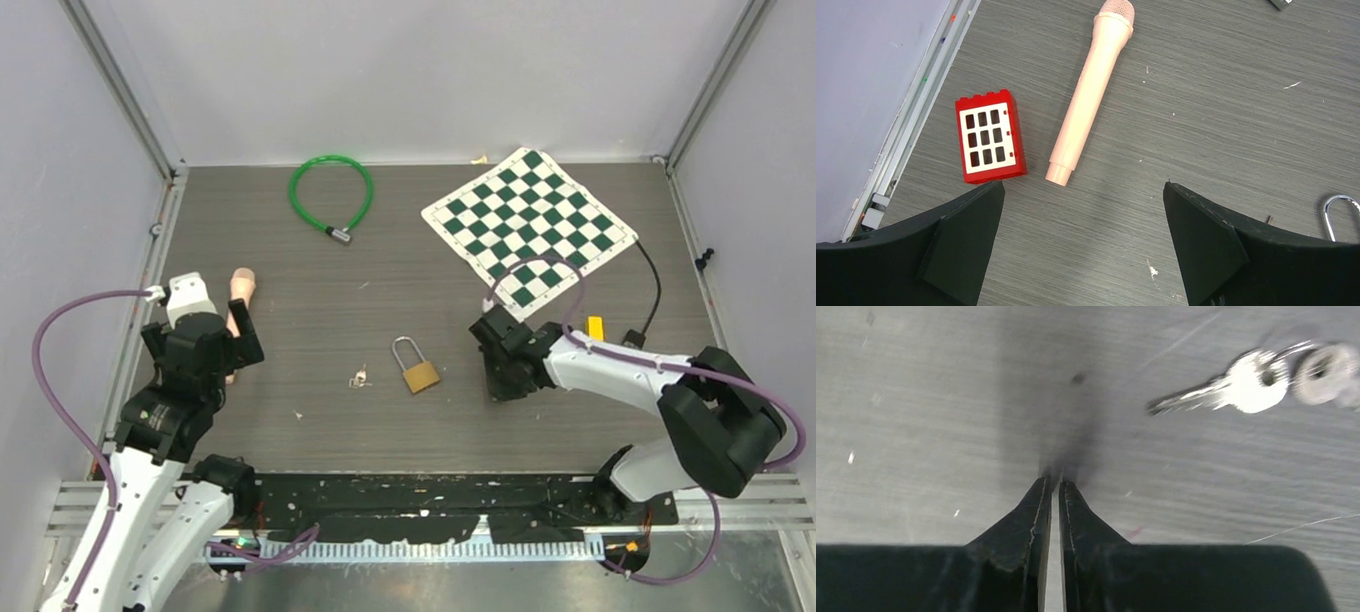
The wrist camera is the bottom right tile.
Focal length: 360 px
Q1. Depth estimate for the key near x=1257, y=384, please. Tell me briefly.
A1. 122 millimetres or so.

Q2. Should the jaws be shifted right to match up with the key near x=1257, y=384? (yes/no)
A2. Yes

